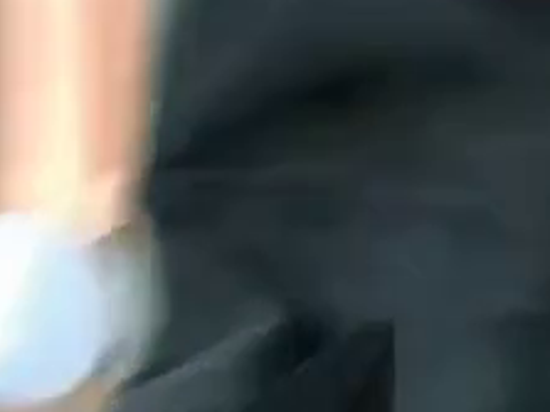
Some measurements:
Which lies at the greater depth: the point at <136, 48> or the point at <250, 6>?
Answer: the point at <136, 48>
Which lies at the greater depth: the point at <191, 114> or the point at <62, 206>?
Answer: the point at <62, 206>
Which lies at the greater depth: the point at <134, 1> or the point at <541, 114>?
Answer: the point at <134, 1>
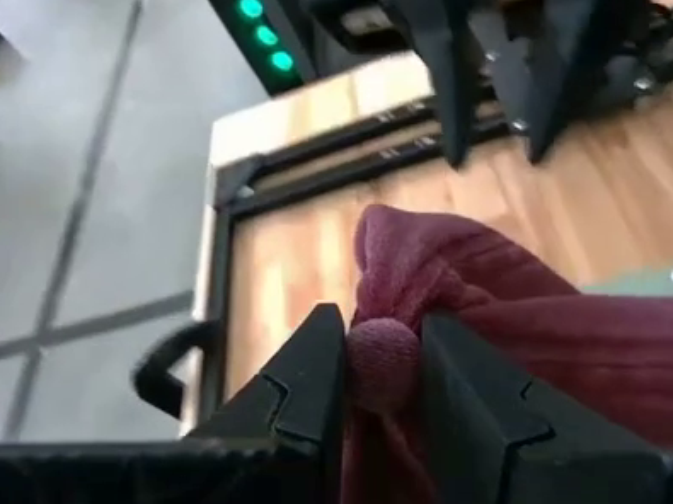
Which lies at the greater depth: the point at <481, 55> or the point at <65, 50>?
Answer: the point at <65, 50>
Which lies at the greater depth: the point at <69, 97> or the point at <179, 97>?
Answer: the point at <69, 97>
Which lies at the greater depth: the point at <351, 135> or the point at <164, 302>?
Answer: the point at <164, 302>
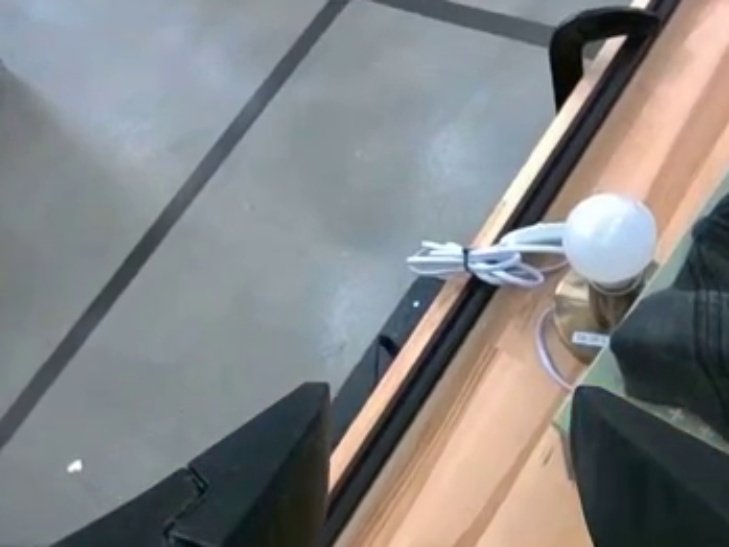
Which lies at the greater depth: the point at <364, 170> or the point at <201, 38>?
Answer: the point at <201, 38>
Which lies at the greater depth: the point at <113, 305> or the point at <608, 358>?
Answer: the point at <113, 305>
Which lies at the greater depth: the point at <189, 140> or the point at <136, 514>?
Answer: the point at <189, 140>
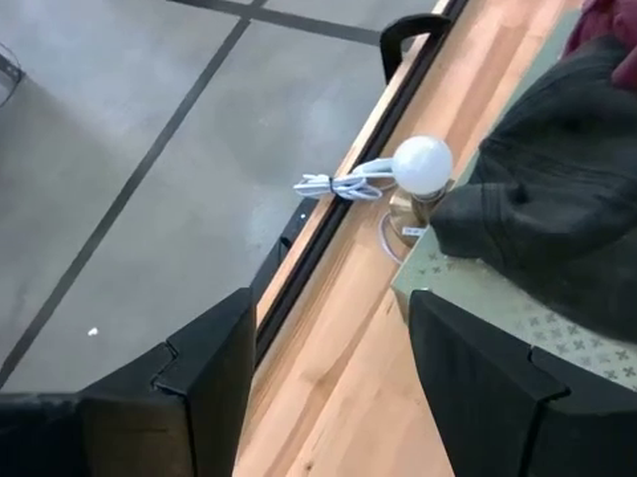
Which lies at the greater depth: the point at <528, 282> or the point at <483, 174>?
Answer: the point at <483, 174>
Which lies at the greater depth: the point at <266, 43> or the point at <370, 88>?
Answer: the point at <266, 43>
Which lies at the greater depth: the point at <384, 424> or the point at <447, 53>?
Answer: the point at <447, 53>
